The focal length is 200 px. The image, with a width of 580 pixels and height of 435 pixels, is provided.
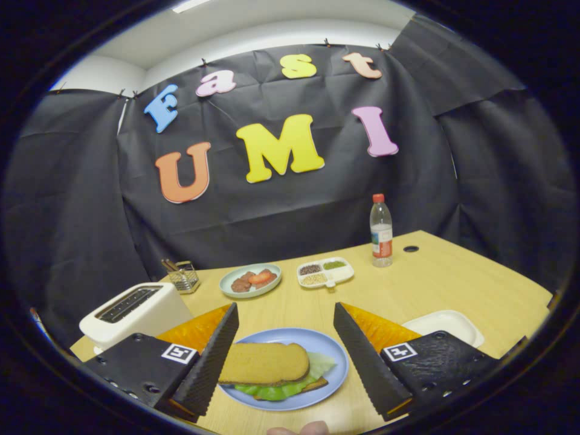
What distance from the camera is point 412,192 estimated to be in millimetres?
806

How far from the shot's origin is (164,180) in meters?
0.84

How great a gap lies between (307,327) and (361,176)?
741 millimetres

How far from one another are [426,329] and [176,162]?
3.802 ft

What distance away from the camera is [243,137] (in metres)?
0.83

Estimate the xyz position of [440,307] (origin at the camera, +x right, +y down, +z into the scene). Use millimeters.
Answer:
(305, 209, 259)

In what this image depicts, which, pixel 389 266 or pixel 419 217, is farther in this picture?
pixel 419 217

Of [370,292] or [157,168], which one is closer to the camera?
[370,292]

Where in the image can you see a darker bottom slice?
(316, 385)

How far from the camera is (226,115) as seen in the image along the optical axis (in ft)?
2.66

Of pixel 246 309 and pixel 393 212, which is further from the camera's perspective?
pixel 393 212

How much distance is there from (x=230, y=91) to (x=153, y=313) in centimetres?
111.1

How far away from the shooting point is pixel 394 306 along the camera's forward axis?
325 millimetres

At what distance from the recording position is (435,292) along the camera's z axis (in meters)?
0.32

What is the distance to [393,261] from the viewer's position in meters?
0.53

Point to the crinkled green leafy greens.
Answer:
[277,391]

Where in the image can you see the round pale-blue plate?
(340, 368)

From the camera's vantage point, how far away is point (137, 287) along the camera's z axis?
0.26m

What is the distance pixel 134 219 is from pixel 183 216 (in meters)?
0.34

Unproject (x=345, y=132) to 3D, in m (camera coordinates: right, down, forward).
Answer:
(0.259, -0.459, 0.800)

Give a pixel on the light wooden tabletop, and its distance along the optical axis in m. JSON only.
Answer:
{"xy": [443, 290], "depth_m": 0.309}
